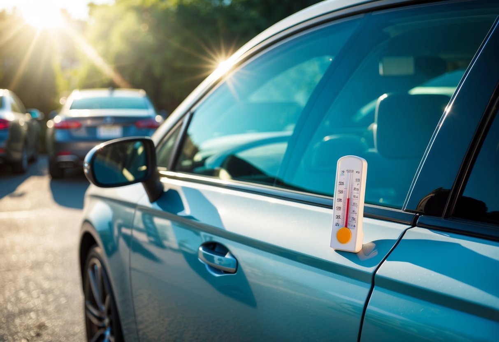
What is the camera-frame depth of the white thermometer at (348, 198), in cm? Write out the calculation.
Edge pixels: (353, 155), (345, 251)
Actual size across the line of sight: about 20.8 cm
Size in pixels = sqrt((353 - 345)^2 + (251 - 155)^2) = 96 px
Focal length: about 550 px
Distance = focal length * actual size / size in pixels = 550 * 20.8 / 96 = 119.2 cm
